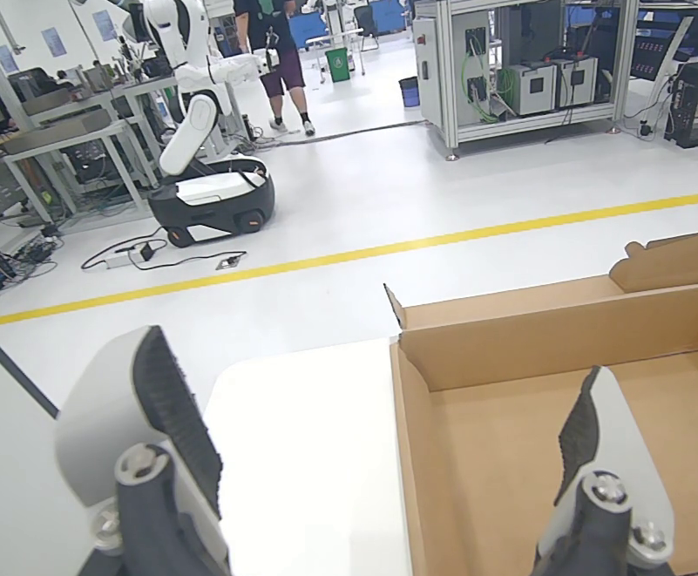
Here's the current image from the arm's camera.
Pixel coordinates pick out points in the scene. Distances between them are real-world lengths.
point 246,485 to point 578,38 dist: 154.5 inches
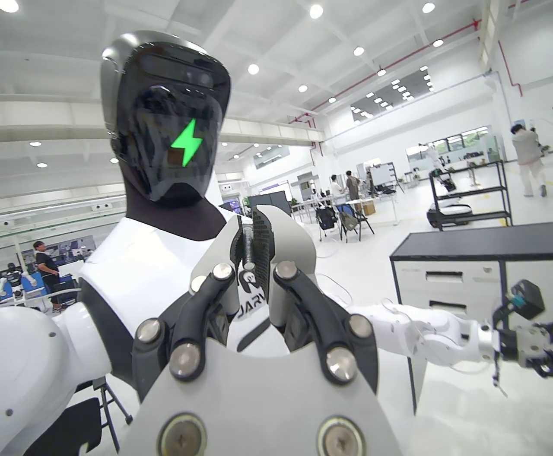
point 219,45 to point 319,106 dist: 146.7 inches
